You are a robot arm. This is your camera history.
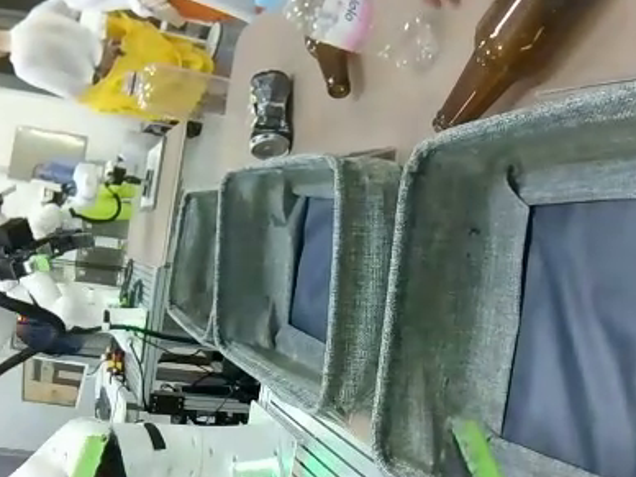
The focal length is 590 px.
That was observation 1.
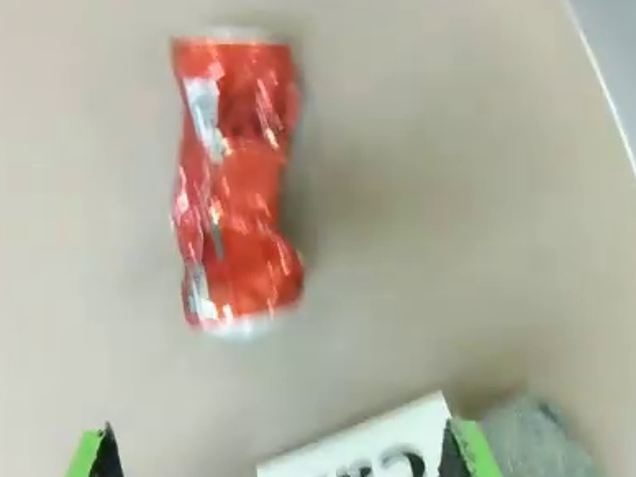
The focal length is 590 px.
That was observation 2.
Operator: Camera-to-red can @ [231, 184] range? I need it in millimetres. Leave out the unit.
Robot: 240
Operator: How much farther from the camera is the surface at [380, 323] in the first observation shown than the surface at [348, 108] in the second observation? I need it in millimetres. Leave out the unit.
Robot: 203
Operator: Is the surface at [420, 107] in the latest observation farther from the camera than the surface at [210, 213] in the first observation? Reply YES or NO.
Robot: NO
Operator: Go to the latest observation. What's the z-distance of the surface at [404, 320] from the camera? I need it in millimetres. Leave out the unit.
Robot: 294
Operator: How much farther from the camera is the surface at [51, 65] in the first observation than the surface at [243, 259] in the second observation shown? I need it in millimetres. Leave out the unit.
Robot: 1956
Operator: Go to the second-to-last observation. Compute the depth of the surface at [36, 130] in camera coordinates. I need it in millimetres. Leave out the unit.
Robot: 5121
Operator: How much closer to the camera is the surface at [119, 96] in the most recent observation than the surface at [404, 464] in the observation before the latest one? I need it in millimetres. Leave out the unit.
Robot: 99
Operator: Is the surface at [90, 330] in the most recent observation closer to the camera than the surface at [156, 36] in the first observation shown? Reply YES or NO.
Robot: YES
